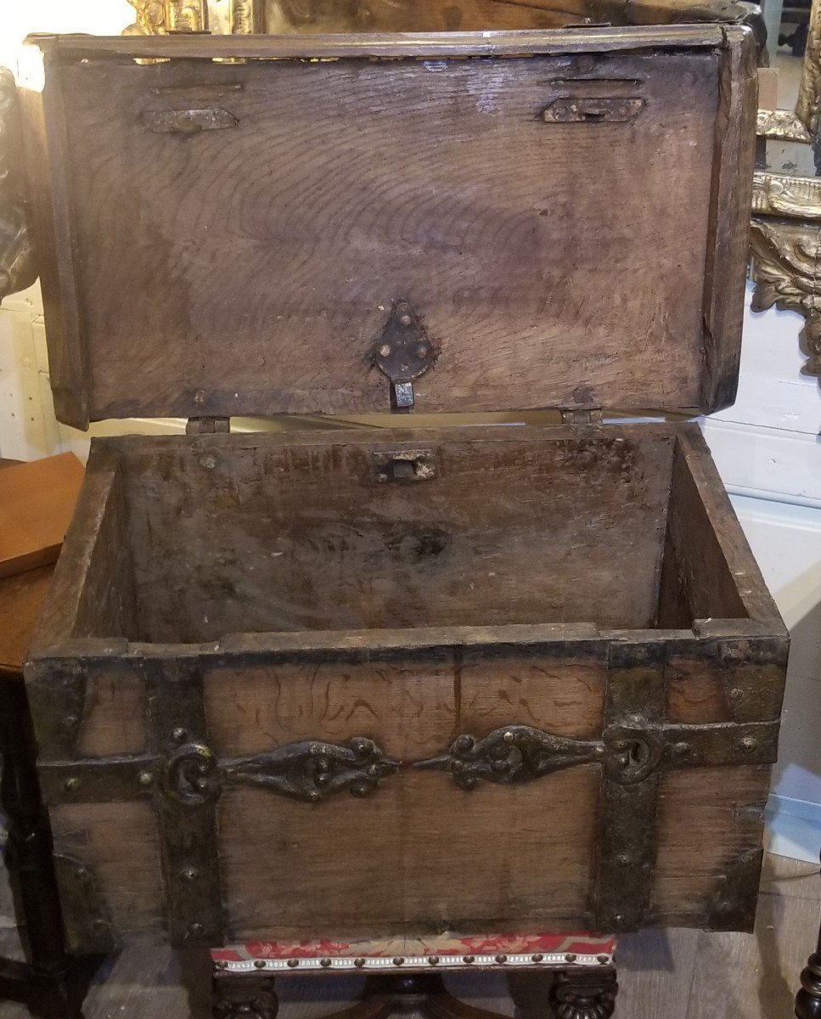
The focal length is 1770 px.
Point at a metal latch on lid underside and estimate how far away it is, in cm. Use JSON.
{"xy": [402, 353], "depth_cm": 162.5}
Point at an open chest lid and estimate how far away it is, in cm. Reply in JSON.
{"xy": [393, 219], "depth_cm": 159.4}
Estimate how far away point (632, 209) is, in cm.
159.1
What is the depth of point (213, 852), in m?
1.38
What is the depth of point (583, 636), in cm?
133.7
